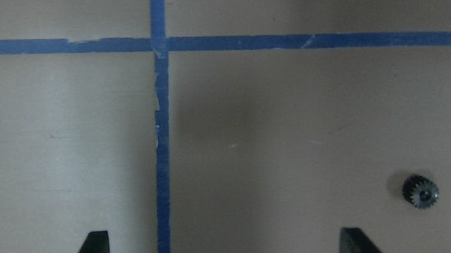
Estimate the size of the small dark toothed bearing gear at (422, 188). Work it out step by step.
True size ≈ 2.2 cm
Opposite edges: (411, 203), (429, 180)
Size in the image = √((429 - 411)² + (203 - 180)²) = 29 px
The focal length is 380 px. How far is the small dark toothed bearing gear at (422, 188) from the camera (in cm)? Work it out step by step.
Distance = focal length · true size / size in the image = 380 · 2.2 / 29 = 28.8 cm
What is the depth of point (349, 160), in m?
0.28
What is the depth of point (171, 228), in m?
0.28
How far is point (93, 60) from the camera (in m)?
0.26
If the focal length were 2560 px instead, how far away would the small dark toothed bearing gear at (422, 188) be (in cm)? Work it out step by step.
Distance = focal length · true size / size in the image = 2560 · 2.2 / 29 = 194.2 cm
